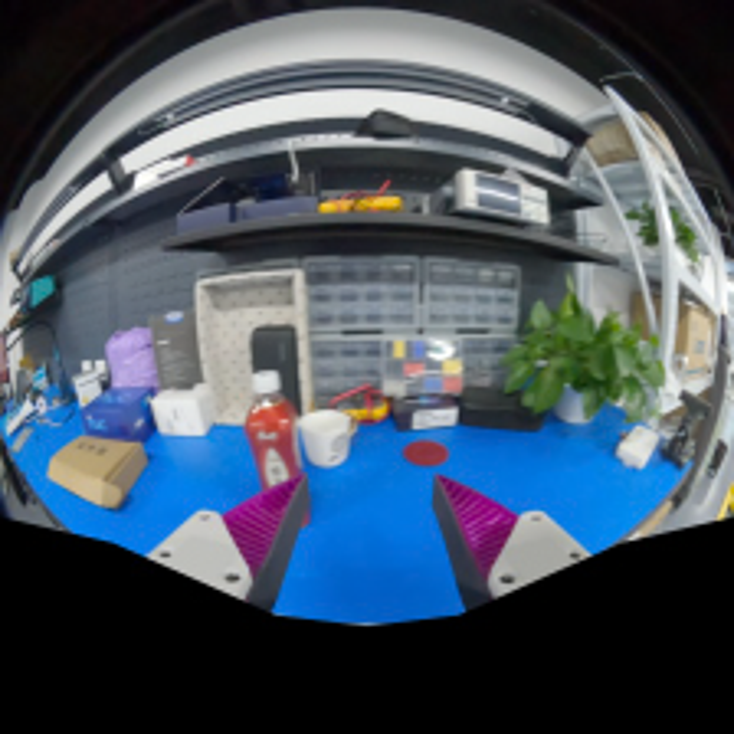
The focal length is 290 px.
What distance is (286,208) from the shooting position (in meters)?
0.571

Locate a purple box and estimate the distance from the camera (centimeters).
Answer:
[135,355], 59.2 centimeters

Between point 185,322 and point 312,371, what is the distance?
1.189 ft

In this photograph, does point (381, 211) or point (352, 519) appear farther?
point (381, 211)

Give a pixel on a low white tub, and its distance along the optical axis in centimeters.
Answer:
[181, 414], 56.7 centimeters

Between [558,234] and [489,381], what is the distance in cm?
60.7

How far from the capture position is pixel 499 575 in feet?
0.189

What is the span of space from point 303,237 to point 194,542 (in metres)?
0.793

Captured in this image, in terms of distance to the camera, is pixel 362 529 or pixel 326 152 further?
pixel 326 152

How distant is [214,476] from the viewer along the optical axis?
1.481 feet

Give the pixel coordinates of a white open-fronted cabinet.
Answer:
(247,329)

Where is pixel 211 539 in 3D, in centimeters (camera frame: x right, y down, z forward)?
(-5.4, 5.9, 7.3)

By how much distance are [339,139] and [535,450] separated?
827 millimetres

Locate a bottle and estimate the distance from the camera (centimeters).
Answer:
[270,424], 30.3 centimeters

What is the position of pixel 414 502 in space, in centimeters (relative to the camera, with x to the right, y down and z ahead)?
(7.2, 21.6, 40.9)

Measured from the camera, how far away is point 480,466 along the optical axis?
485 mm

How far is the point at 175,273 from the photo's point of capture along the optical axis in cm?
75.9

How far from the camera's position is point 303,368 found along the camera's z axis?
61.4cm

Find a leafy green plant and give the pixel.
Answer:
(584,352)

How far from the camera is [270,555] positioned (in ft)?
0.250

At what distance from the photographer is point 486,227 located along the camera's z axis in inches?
19.87

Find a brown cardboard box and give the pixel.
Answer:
[96,470]
